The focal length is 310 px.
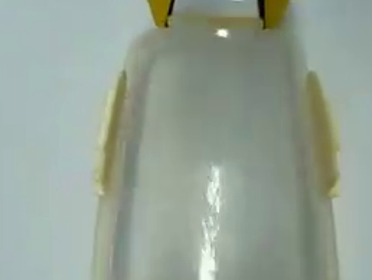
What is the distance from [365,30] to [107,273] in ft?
0.85

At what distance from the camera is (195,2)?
0.800 ft

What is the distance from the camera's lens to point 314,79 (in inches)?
7.23

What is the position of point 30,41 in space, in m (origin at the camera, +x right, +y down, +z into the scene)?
(-0.143, -0.096, 0.248)

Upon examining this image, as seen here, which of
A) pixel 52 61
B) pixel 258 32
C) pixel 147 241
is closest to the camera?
pixel 147 241

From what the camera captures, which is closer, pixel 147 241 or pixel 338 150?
pixel 147 241

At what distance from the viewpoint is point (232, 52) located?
18.6 centimetres

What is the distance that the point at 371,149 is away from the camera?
0.533 feet

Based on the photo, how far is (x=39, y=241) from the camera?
0.16 metres

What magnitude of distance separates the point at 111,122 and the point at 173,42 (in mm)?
72

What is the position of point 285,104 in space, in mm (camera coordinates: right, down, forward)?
(55, -21, 166)

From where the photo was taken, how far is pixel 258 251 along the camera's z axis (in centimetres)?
12.9

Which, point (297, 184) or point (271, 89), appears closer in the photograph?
point (297, 184)

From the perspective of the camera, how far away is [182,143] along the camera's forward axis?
16.0 cm

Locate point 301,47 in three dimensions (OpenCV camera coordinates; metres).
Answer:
(0.083, -0.071, 0.207)

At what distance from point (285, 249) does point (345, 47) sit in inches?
6.50

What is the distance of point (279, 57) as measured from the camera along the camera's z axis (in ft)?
0.62

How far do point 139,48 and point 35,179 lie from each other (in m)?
0.11

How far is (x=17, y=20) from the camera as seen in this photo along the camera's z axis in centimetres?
27.3

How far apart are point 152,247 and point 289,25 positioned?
190 millimetres

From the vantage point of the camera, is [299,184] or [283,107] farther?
[283,107]

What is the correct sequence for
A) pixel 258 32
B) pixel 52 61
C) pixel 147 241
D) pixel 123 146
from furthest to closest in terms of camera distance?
pixel 52 61, pixel 258 32, pixel 123 146, pixel 147 241

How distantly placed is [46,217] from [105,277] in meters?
0.05
